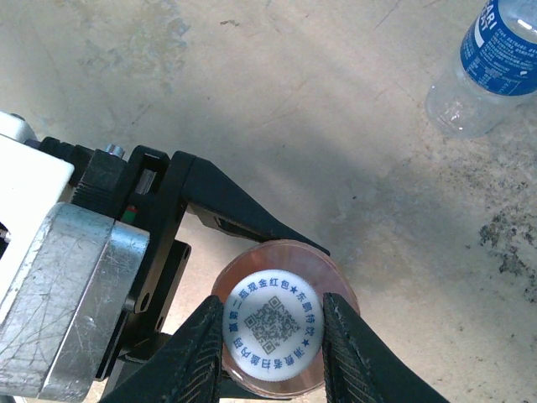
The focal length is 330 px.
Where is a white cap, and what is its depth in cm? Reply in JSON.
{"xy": [273, 321], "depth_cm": 9.0}
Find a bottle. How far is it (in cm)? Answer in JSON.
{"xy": [489, 79], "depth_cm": 21.8}
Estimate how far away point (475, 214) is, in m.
0.274
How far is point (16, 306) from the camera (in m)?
0.068
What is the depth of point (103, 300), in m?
0.074
